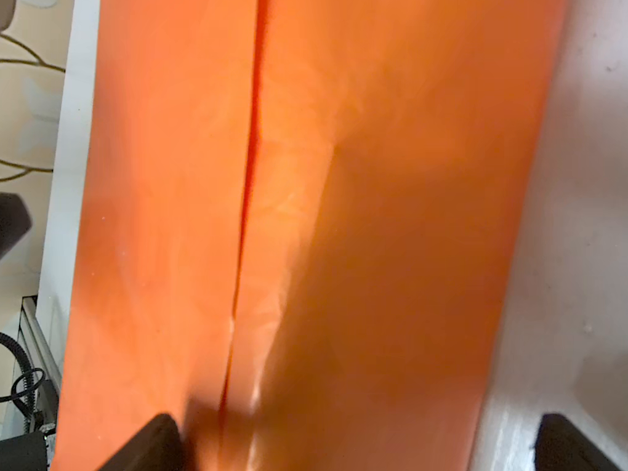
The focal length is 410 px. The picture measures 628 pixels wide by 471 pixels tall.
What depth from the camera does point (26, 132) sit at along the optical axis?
25.18 inches

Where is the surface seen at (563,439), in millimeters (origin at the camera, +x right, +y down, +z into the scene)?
(50, 38, 80)

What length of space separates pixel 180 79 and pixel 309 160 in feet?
0.145

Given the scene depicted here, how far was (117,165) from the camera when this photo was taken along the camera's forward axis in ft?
0.425

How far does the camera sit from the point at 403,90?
7.6cm

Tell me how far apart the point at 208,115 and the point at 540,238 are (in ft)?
0.302

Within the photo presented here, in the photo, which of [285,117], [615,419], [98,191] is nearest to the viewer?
[285,117]

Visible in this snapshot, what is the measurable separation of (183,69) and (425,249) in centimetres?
6.8

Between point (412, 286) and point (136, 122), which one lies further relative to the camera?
point (136, 122)

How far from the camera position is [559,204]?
0.348 feet

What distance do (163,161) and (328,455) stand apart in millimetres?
75

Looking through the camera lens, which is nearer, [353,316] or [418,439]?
[353,316]

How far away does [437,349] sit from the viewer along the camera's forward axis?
0.101 meters

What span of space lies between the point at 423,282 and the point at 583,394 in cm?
5.4

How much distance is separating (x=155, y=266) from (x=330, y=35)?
0.070 m

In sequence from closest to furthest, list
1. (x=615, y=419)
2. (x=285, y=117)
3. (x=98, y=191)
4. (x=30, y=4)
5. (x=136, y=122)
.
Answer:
(x=285, y=117) → (x=615, y=419) → (x=136, y=122) → (x=98, y=191) → (x=30, y=4)

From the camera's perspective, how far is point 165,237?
106mm

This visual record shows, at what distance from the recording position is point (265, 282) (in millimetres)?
79

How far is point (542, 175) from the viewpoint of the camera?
11.0cm

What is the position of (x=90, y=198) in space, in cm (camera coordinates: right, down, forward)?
(-7.5, -1.2, 14.9)

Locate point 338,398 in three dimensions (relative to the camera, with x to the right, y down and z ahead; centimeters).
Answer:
(0.6, 3.1, 8.8)

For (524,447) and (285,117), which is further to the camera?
(524,447)

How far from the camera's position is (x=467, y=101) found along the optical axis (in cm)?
8.3
